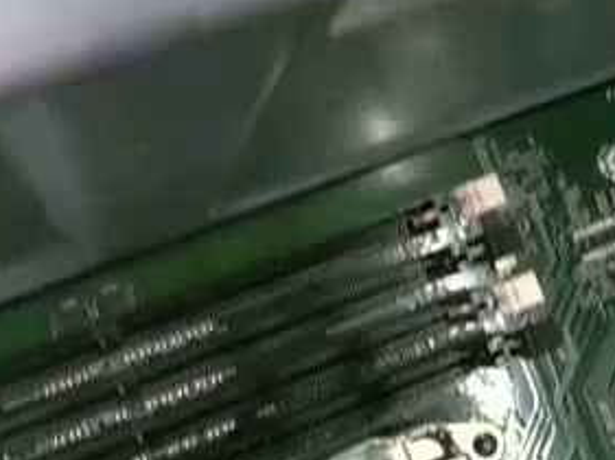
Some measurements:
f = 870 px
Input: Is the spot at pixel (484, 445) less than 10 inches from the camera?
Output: Yes.
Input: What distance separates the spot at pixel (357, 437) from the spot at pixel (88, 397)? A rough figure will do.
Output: 2 inches.
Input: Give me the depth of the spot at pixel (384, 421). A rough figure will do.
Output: 7 inches.
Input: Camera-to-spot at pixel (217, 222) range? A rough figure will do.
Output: 7 inches.
